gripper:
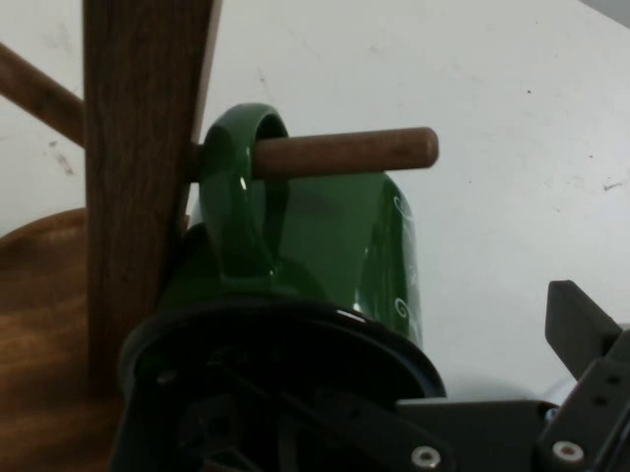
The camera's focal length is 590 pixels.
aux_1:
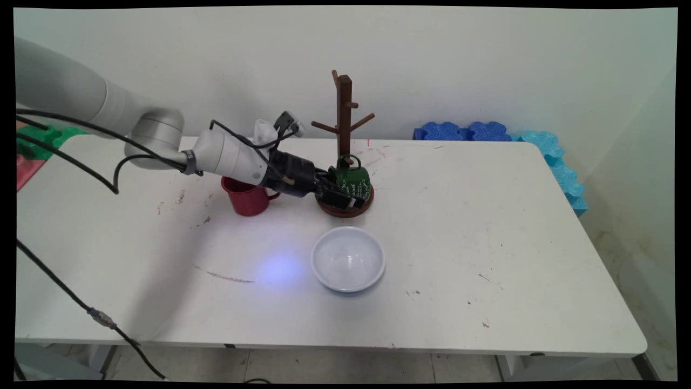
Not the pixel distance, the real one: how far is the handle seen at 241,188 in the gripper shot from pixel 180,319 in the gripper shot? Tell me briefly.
Roughly 3.8cm.
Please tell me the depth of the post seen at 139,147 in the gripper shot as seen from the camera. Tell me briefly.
About 13.4cm from the camera.
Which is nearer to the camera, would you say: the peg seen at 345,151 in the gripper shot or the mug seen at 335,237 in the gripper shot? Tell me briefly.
The peg, by the look of it.
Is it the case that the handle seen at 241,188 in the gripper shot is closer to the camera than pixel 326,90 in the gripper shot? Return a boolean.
true
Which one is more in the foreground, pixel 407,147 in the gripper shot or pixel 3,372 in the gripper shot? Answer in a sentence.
Pixel 407,147 in the gripper shot is nearer.
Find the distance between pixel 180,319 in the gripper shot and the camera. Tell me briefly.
Roughly 15.0cm.
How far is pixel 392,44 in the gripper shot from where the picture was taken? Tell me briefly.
Somewhere near 46.1cm.
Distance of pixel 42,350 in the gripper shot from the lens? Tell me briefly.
Maybe 23.1cm.
